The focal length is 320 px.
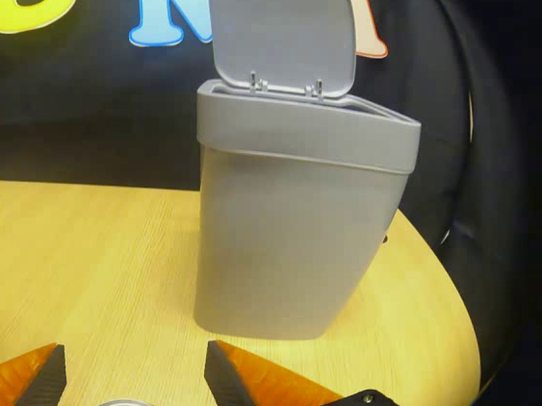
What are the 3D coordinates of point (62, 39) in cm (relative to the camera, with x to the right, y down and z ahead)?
(-37.4, -40.0, 43.7)

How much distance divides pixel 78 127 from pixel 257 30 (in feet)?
1.50

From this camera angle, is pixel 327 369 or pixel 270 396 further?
pixel 327 369

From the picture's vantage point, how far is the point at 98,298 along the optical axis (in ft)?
1.01

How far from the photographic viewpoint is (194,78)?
0.57m

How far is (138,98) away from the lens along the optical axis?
55.4 centimetres

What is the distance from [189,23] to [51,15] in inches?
11.35

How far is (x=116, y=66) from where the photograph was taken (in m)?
0.51

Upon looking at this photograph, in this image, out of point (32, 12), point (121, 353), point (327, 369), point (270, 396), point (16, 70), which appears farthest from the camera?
point (16, 70)

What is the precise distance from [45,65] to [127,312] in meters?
0.58

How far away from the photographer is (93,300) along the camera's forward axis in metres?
0.30

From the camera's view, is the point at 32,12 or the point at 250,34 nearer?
the point at 250,34

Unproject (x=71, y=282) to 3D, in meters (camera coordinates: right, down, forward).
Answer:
(-0.247, 0.119, 0.318)

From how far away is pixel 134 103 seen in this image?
55.7 cm

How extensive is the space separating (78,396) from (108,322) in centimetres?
11.0

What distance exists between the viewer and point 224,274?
28.1cm

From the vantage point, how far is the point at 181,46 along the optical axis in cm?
53.1

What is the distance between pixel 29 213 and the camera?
43.4 centimetres

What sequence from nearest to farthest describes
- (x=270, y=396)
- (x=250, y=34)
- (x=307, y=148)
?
1. (x=270, y=396)
2. (x=307, y=148)
3. (x=250, y=34)

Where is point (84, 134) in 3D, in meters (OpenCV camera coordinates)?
(-0.385, -0.178, 0.552)

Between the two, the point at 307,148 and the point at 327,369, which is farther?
the point at 327,369

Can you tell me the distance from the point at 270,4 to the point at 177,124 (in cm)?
38.0

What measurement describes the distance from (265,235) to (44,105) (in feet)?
1.90
